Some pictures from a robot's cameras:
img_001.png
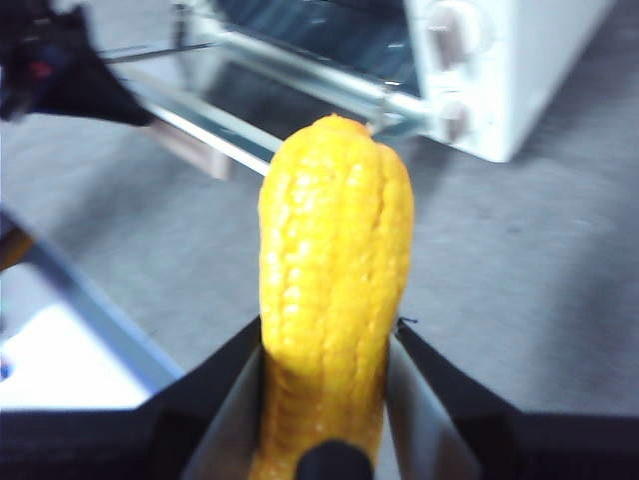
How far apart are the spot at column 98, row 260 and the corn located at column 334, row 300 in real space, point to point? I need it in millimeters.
443
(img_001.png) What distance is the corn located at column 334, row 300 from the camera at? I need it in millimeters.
100
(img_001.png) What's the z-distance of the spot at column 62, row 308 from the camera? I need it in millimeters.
460
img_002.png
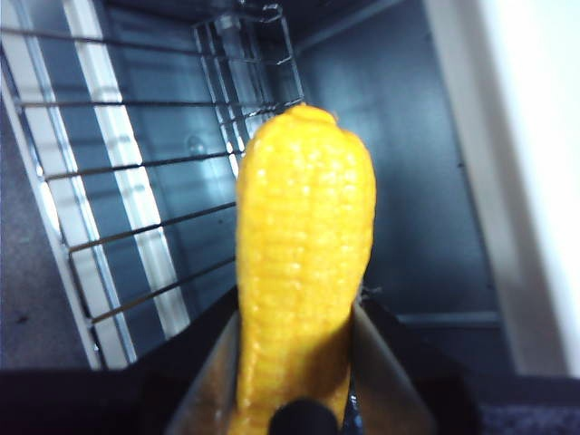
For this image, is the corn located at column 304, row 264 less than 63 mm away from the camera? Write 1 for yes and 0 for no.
0
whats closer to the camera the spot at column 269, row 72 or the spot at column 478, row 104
spot at column 478, row 104
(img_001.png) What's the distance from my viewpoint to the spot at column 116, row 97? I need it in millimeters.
322
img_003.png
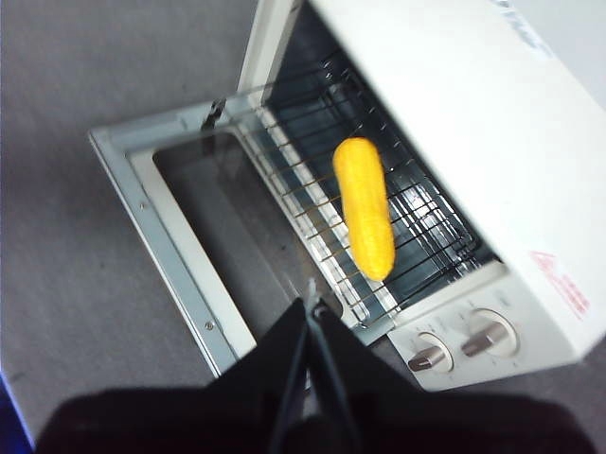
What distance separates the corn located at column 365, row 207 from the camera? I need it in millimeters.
365
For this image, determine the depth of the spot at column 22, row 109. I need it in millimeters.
423
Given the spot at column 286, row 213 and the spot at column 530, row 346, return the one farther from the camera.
spot at column 286, row 213
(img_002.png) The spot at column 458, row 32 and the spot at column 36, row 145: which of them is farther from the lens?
spot at column 36, row 145
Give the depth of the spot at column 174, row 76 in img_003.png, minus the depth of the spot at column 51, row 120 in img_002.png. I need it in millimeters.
307
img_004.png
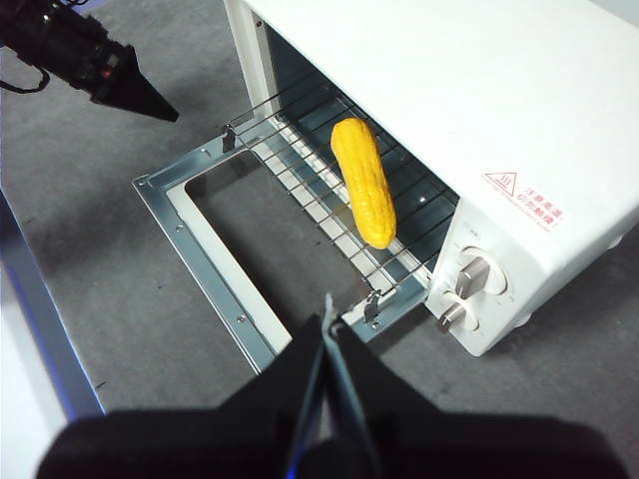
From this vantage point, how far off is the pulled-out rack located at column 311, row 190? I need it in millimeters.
511
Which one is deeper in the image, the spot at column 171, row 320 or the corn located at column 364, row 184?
spot at column 171, row 320
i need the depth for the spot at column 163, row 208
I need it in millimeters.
488
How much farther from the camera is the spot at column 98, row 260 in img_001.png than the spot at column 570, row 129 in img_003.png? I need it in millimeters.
130
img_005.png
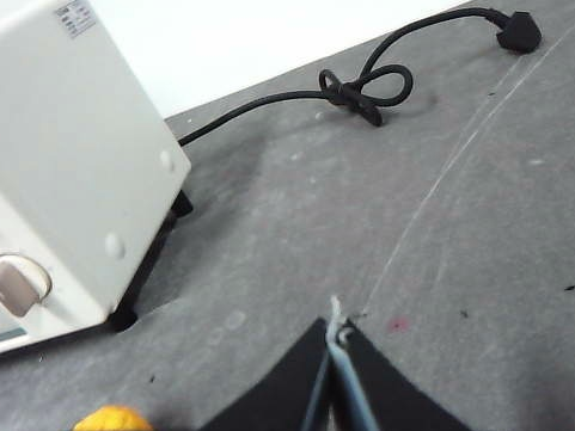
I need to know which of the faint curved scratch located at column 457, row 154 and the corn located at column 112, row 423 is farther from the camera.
faint curved scratch
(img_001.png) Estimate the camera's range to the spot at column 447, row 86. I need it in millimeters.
305
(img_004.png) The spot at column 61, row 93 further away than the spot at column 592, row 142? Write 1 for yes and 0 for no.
1
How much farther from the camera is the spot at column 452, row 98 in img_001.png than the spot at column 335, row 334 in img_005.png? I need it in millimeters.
197
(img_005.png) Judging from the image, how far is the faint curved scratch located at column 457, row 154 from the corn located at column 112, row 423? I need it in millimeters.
286
